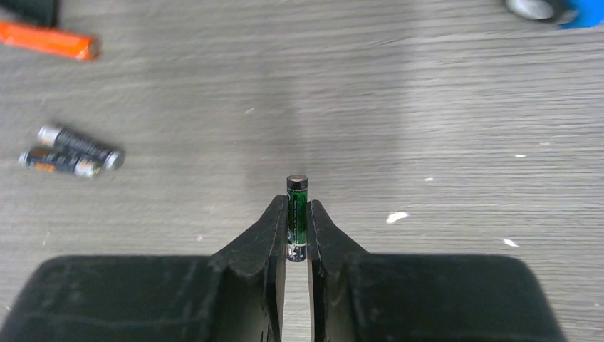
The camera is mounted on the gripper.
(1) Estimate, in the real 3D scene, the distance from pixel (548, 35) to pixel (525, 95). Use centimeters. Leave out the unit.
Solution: 2.6
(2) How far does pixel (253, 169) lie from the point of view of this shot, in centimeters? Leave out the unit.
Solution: 16.8
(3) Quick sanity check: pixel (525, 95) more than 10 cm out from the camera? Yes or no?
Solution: yes
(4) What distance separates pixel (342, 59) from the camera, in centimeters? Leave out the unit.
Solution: 14.3
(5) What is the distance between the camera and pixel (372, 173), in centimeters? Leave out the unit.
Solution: 16.3
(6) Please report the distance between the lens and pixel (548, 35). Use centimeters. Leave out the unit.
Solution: 13.2
